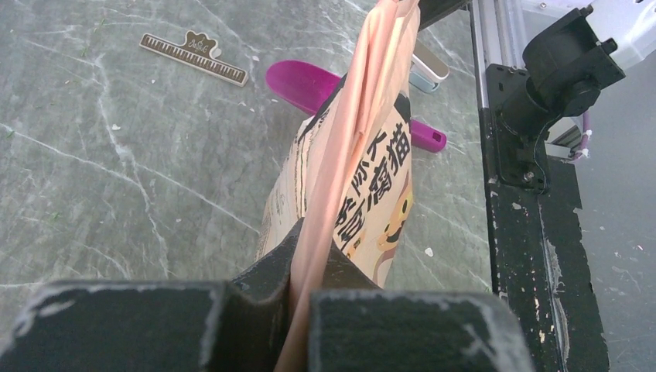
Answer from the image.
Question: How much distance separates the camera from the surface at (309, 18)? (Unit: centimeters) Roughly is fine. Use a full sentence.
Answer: The z-distance from the camera to the surface at (309, 18) is 50cm.

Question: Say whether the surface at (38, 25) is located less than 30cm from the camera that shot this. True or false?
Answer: false

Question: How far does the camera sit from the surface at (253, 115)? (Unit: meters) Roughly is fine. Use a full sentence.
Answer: Relative to the camera, the surface at (253, 115) sits at a depth of 0.42m.

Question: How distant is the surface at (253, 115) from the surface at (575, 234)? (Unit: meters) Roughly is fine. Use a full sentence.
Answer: The surface at (253, 115) lies at a distance from the surface at (575, 234) of about 0.42m.

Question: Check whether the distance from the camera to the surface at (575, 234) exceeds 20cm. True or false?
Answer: true

